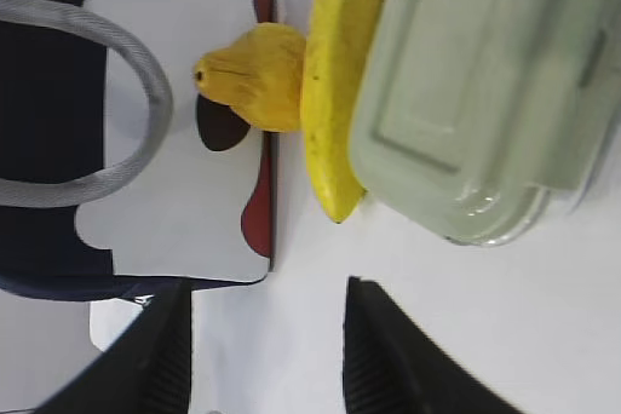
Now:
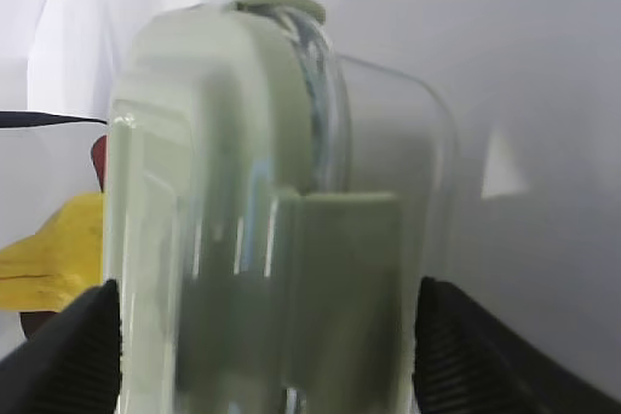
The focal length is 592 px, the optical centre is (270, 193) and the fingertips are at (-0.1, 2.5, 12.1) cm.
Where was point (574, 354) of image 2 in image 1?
out of view
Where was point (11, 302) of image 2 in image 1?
[218, 91]
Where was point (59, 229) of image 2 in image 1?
[256, 43]
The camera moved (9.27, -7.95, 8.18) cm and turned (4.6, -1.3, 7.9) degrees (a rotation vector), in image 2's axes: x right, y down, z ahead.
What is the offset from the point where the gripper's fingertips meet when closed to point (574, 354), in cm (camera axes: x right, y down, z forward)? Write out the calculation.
Match in image 1: out of view, so can't triangulate
Estimated depth ≈ 10.9 cm
Right of the camera = (x - centre x) × depth / focal length = (574 - 270) × 10.9 / 592 = 5.6 cm
Down from the camera = (y - centre y) × depth / focal length = (354 - 193) × 10.9 / 592 = 3.0 cm
Offset = (right, down, depth) - fingertips = (5.6, 3.0, 10.9) - (-0.1, 2.5, 12.1) = (5.7, 0.5, -1.2) cm
Between the fingers? no
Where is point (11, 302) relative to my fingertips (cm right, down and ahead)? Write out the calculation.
Match in image 1: (218, 91)
Lens distortion: small
Without the rotation = (218, 91) rotated by (-4.6, 1.3, -7.9) degrees = (222, 146)
Parallax in x = 222 - 11 = 211 px
Pixels from centre = 222 - 270 = -48 px
Depth = (focal length × move right - pixels from centre × move ahead) / parallax = (592 × 9.27 - (-48) × 8.18) / 211 = (5487.84 - (-392.64)) / 211 = 5880.48 / 211 = 27.9 cm
Right of the camera = (x - centre x) × depth / focal length = (11 - 270) × 27.9 / 592 = -12.2 cm
Down from the camera = (y - centre y) × depth / focal length = (302 - 193) × 27.9 / 592 = 5.1 cm
Offset = (right, down, depth) - fingertips = (-12.2, 5.1, 27.9) - (-0.1, 2.5, 12.1) = (-12.1, 2.6, 15.8) cm
Between the fingers? no
